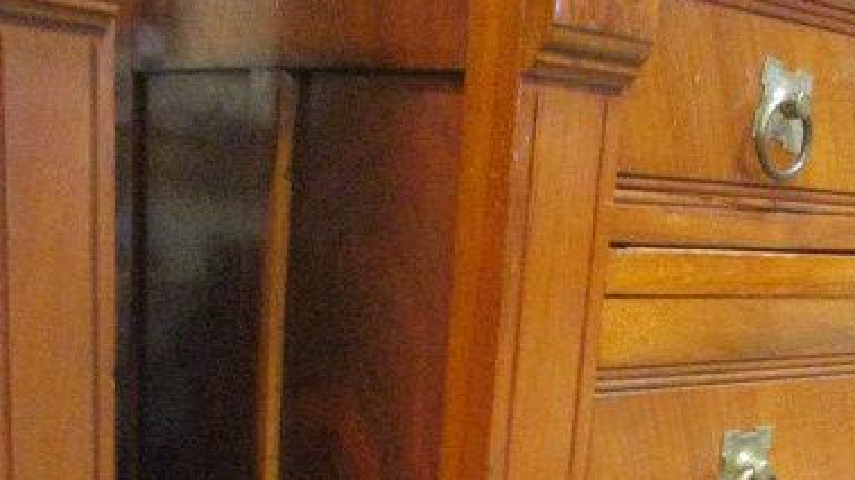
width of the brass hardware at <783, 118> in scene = 0.034 m.
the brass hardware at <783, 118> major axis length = 0.068 m.
